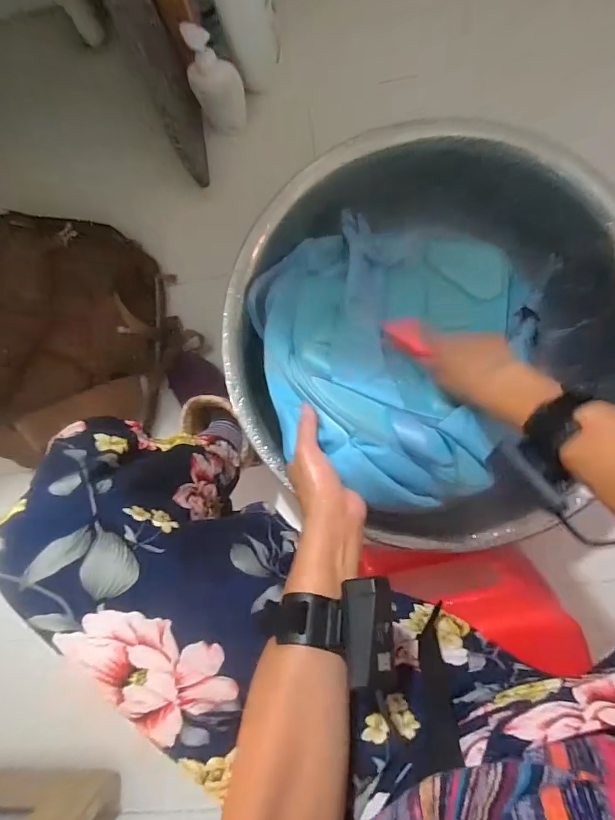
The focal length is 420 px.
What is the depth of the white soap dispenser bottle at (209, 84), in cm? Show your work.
Endpoints: (187, 22), (238, 130)
Real size ≈ 19.1 cm
Size in the image = √((238 − 187)² + (130 − 22)²) = 119 px
Depth = focal length × real size ÷ size in the image = 420 × 19.1 ÷ 119 = 67.4 cm
